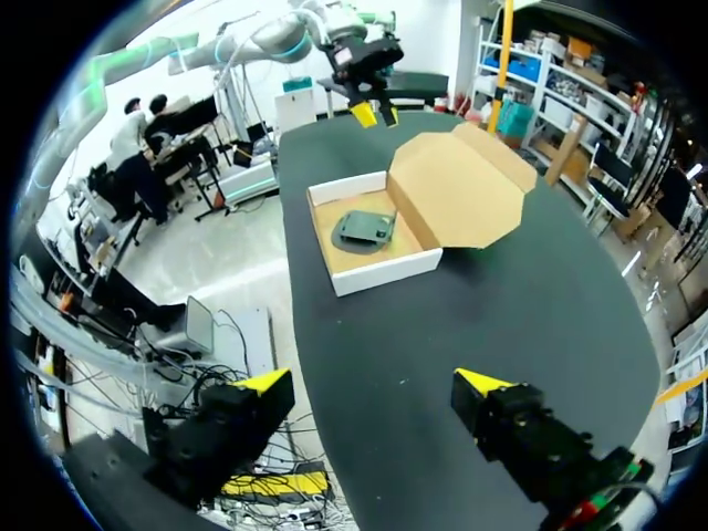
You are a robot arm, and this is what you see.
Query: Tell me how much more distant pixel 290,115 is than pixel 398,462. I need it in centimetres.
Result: 198.2
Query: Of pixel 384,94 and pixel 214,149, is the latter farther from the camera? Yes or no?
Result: Yes
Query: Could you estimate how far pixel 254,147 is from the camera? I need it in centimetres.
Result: 150.6
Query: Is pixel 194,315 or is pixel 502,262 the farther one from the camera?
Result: pixel 194,315
